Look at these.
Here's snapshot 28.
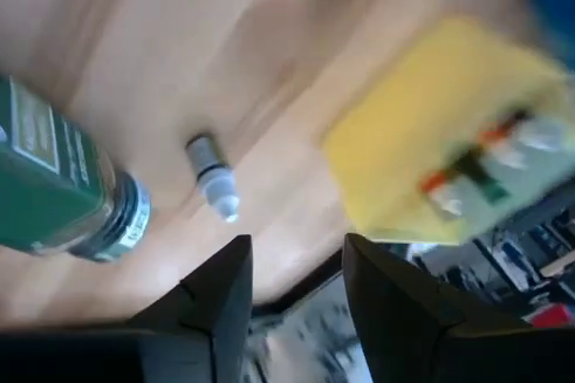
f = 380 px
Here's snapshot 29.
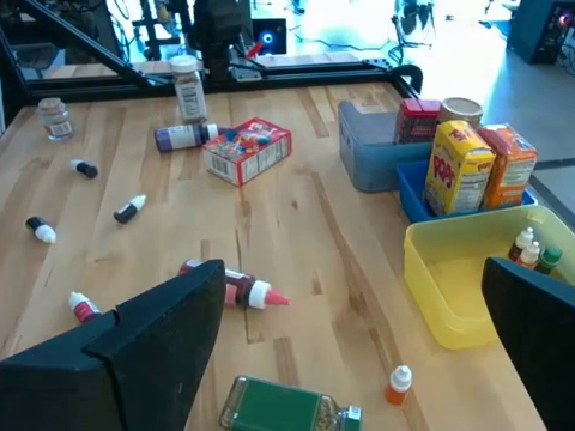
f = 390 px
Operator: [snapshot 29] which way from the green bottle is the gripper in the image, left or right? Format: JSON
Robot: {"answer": "left"}
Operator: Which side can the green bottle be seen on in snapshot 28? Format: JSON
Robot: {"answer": "left"}
